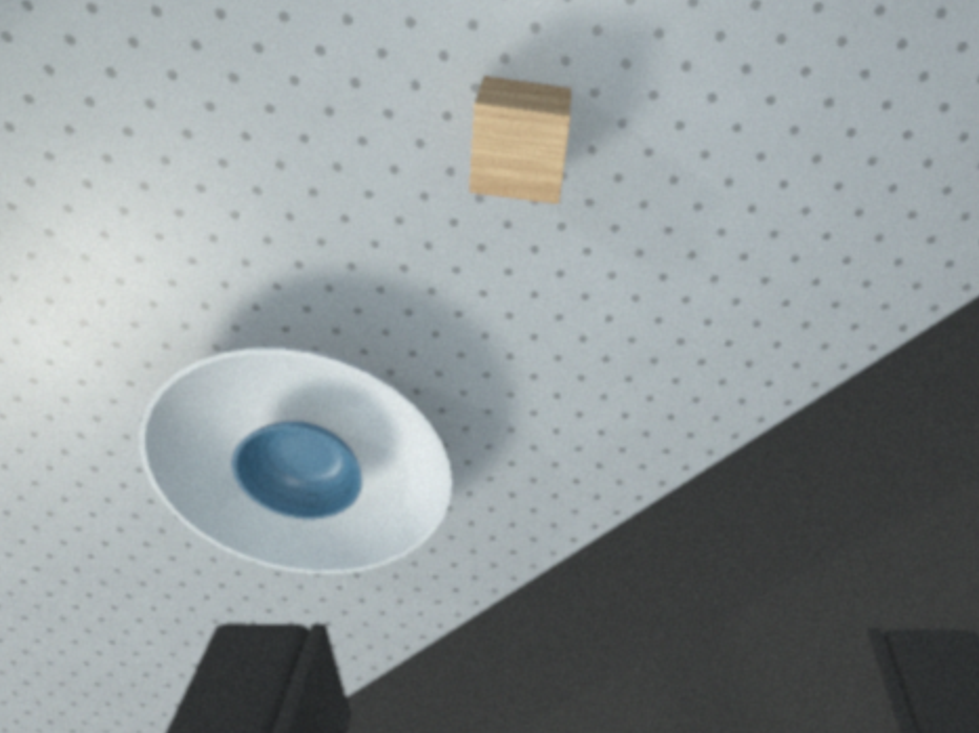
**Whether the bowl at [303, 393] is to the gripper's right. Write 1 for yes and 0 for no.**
0

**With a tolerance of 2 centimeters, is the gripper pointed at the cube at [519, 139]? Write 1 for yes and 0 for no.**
0

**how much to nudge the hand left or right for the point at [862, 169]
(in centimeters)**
right 13.9 centimeters

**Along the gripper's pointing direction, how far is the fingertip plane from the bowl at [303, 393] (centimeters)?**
approx. 33.4 centimeters

